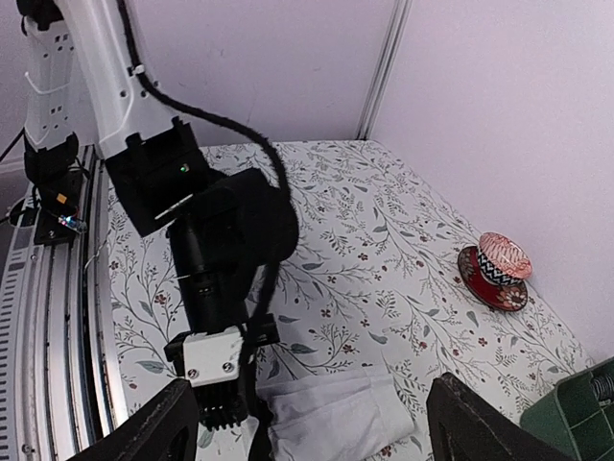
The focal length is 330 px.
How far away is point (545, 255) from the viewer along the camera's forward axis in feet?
1.722

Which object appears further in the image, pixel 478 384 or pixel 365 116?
pixel 365 116

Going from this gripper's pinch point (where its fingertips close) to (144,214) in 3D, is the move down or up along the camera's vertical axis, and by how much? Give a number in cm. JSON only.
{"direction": "up", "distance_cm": 6.3}

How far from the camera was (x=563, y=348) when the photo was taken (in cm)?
43.5

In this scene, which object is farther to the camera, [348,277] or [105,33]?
[348,277]

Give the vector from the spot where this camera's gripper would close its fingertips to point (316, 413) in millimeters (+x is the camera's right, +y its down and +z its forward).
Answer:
(6, 139, 208)

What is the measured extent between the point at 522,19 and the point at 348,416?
29.17 inches

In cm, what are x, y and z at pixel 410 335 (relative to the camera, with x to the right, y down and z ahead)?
(13.8, 14.6, 41.5)

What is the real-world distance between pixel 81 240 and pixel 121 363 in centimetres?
22.3

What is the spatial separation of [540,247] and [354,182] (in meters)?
0.417

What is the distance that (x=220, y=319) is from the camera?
25.8cm

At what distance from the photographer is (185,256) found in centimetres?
25.9

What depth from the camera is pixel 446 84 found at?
669 millimetres

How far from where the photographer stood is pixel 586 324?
44.6 cm

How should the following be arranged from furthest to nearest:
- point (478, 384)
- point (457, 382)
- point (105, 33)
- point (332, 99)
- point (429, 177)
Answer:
1. point (332, 99)
2. point (429, 177)
3. point (478, 384)
4. point (105, 33)
5. point (457, 382)

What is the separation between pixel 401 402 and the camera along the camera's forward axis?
1.033ft

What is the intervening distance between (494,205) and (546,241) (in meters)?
0.141

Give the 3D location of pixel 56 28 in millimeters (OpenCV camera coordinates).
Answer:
(-271, -214, 231)

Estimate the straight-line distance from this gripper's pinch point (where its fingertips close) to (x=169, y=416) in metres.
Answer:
0.044

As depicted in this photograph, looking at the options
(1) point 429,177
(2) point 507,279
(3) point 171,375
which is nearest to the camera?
(3) point 171,375

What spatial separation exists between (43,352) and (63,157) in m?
0.276

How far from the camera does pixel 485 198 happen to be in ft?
2.092

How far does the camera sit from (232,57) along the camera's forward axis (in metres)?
0.643

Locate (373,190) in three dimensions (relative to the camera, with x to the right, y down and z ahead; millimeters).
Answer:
(140, -80, 689)

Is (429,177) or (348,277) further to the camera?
(429,177)

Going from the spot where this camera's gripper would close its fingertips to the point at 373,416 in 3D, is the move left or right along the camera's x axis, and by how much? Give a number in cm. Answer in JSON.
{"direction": "right", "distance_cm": 6.8}

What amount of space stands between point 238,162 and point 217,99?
0.173 meters
